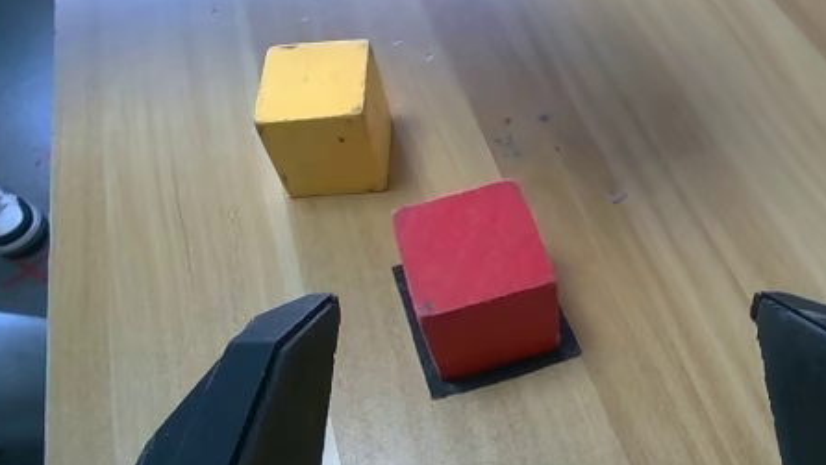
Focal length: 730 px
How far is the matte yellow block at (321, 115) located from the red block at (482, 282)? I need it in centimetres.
9.0 cm.

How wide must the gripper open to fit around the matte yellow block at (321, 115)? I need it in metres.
0.050 m.

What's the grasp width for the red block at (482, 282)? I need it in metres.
0.040 m.

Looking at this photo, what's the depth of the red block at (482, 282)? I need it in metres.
0.209 m.

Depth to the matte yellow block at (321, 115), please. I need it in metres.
0.251 m.

